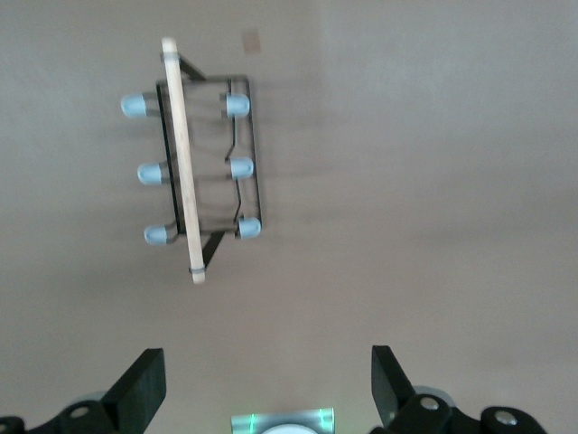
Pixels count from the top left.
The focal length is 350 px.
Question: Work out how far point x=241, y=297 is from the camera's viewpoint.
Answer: 59.2 cm.

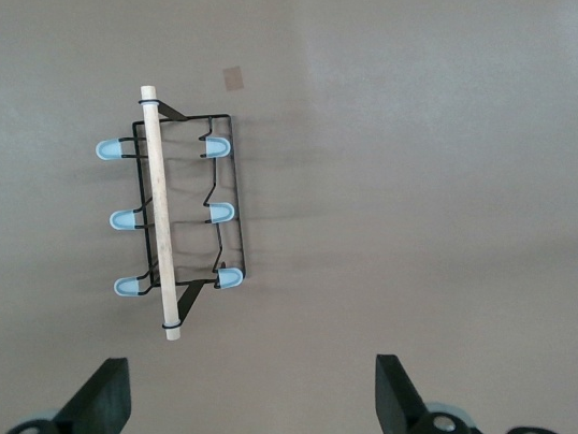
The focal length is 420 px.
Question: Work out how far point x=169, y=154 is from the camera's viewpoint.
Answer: 56.5 cm.

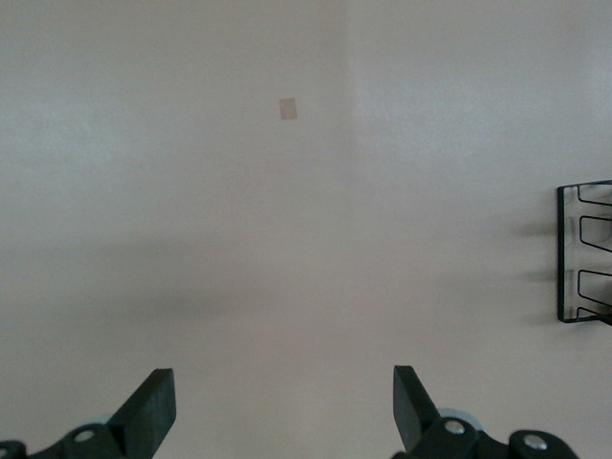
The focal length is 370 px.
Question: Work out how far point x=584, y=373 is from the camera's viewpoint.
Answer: 63.1 cm.

